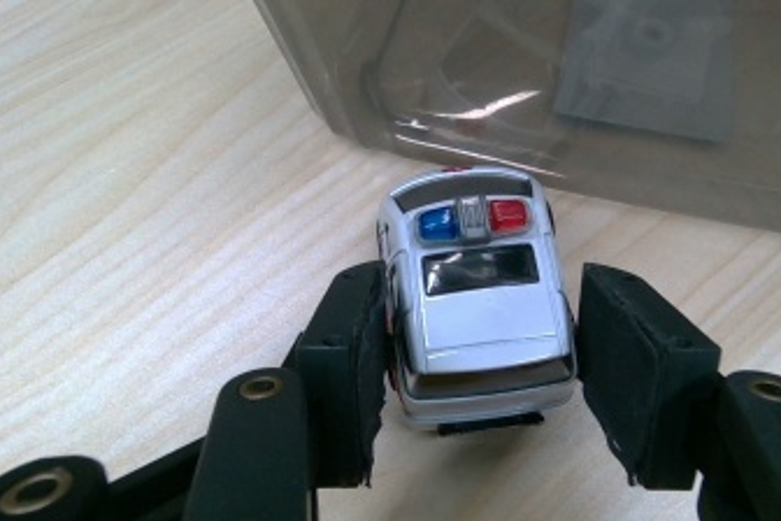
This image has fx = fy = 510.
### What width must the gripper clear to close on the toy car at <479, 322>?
Approx. 3.2 cm

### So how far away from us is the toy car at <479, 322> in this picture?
Approx. 8.7 cm

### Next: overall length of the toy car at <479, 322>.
Approx. 4.7 cm

